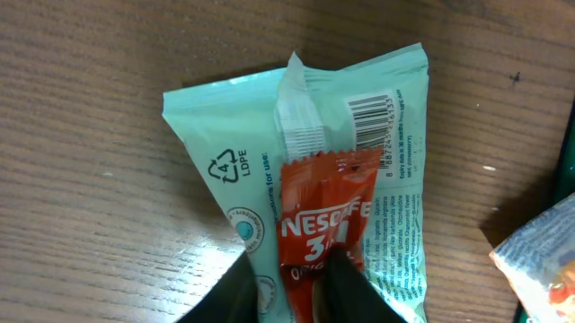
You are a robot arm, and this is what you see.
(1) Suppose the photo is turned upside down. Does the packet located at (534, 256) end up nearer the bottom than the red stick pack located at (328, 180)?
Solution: No
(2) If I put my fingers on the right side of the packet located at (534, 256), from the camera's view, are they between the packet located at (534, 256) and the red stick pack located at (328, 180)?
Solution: No
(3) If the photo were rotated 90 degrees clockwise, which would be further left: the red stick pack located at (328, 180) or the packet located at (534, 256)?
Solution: The packet
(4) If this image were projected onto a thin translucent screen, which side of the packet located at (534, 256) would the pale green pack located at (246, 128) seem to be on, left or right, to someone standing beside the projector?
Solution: Left
